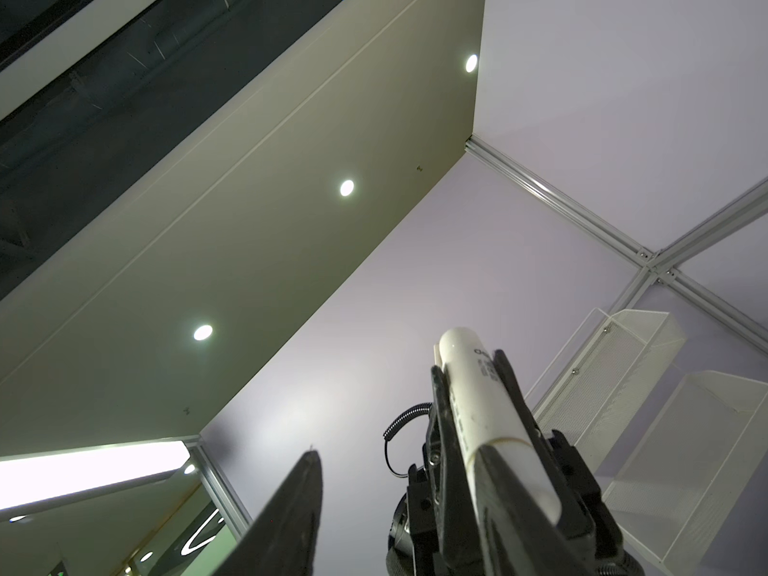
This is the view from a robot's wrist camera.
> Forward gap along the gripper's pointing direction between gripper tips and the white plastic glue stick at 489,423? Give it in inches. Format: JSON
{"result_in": 0.7}
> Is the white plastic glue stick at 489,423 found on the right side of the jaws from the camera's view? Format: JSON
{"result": true}
